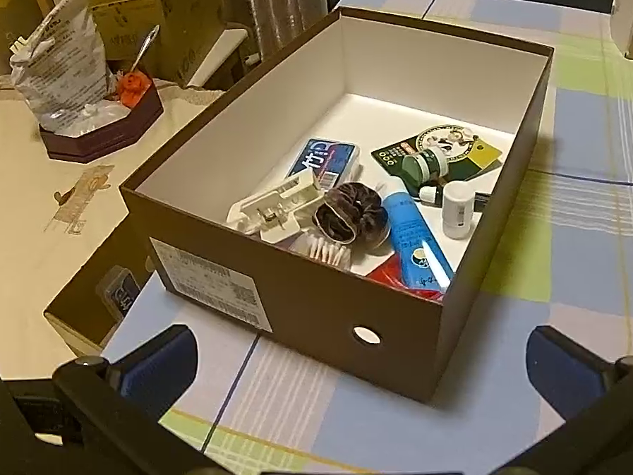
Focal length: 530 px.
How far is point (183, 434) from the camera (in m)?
0.34
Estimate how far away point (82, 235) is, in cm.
88.7
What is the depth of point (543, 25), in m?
0.79
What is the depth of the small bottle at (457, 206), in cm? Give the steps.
Real size ≈ 5.3 cm
Endpoints: (455, 240), (459, 182)
Apparent size = √((459 - 455)² + (240 - 182)²) = 58 px
Distance from the camera = focal length · real size / apparent size = 530 · 5.3 / 58 = 48.4 cm
